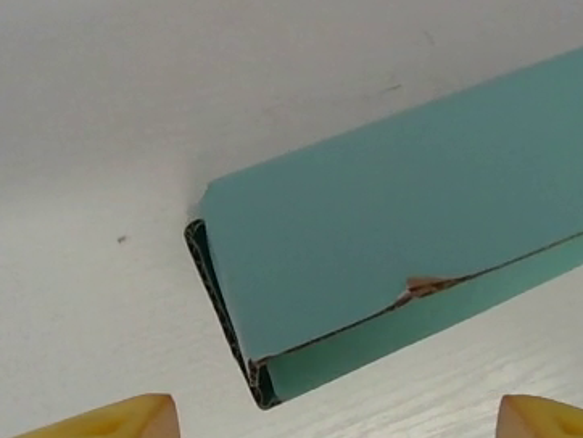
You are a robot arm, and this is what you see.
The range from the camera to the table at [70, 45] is 0.217 metres.
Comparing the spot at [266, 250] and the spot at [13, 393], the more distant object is the spot at [13, 393].
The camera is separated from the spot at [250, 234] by 0.117 metres.
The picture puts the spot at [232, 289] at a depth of 0.114 metres.
